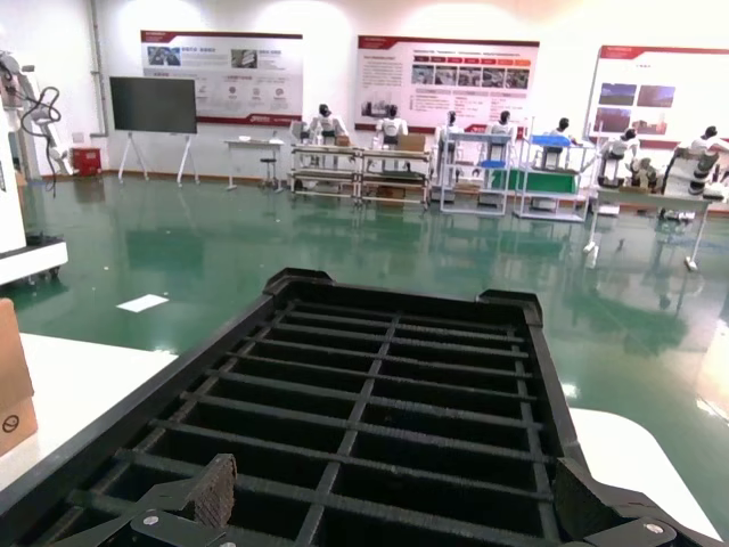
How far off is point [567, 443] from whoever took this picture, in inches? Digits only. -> 12.1
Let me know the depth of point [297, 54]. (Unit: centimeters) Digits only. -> 631.2
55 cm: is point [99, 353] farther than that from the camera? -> Yes.
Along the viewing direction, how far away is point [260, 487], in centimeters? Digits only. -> 28.6
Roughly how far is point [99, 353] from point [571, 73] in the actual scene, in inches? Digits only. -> 261.2
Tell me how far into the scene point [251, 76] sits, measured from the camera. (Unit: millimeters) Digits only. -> 6472
